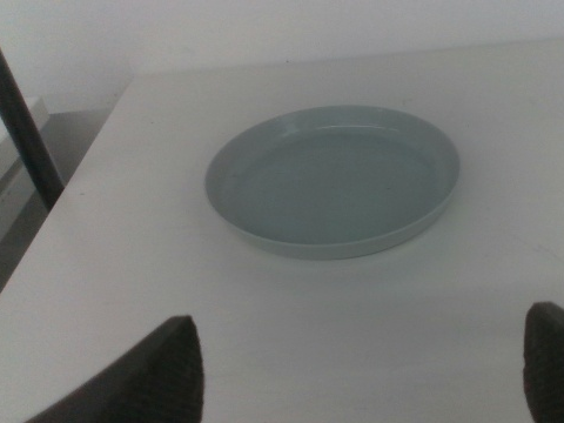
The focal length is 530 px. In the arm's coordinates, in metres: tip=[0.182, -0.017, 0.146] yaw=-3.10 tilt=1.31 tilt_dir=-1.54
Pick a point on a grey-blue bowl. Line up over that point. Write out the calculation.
Grey-blue bowl: pixel (331, 178)
Going straight down, the gripper lands: below the picture
Gap right in the picture ~ -0.017 m
Gap up in the picture ~ 0.269 m
Picture right, in the arm's axes = (cos(yaw), sin(yaw)) = (cos(-3.10), sin(-3.10)) = (-0.999, -0.042)
Picture up, in the arm's axes = (-sin(yaw), cos(yaw)) = (0.042, -0.999)
Move = gap right * picture right + gap up * picture up = -0.017 * (-0.999, -0.042) + 0.269 * (0.042, -0.999) = (0.028, -0.268) m
New position = tip + move = (0.182, -0.017) + (0.028, -0.268) = (0.210, -0.285) m
Length of the move = sqrt(0.028**2 + (-0.268)**2) = 0.269 m
Already lined up (within 0.02 m)? 0.269 >= 0.02, so no
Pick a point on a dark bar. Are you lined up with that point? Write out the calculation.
Dark bar: pixel (17, 112)
Going straight down, the gripper lands: below the picture
Gap right in the picture ~ -0.238 m
Gap up in the picture ~ 0.275 m
Picture right, in the arm's axes = (cos(yaw), sin(yaw)) = (cos(-3.10), sin(-3.10)) = (-0.999, -0.042)
Picture up, in the arm's axes = (-sin(yaw), cos(yaw)) = (0.042, -0.999)
Move = gap right * picture right + gap up * picture up = -0.238 * (-0.999, -0.042) + 0.275 * (0.042, -0.999) = (0.249, -0.265) m
New position = tip + move = (0.182, -0.017) + (0.249, -0.265) = (0.431, -0.282) m
Length of the move = sqrt(0.249**2 + (-0.265)**2) = 0.364 m
Lined up (within 0.02 m)? 0.364 >= 0.02, so no
